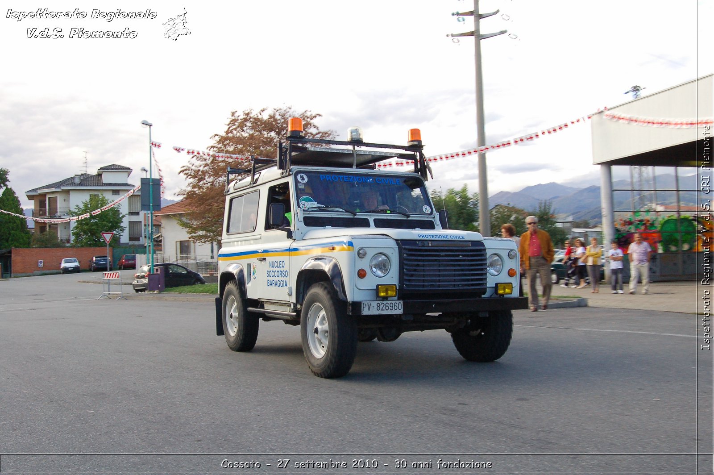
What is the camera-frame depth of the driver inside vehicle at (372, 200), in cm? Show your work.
Edge pixels: (361, 208), (389, 208)
Actual size across the view ≈ 33.8 cm
Size in the image = 389 - 361 = 28 px
Focal length ≈ 620 px
Depth = focal length · actual size / size in the image = 620 · 33.8 / 28 = 748.4 cm
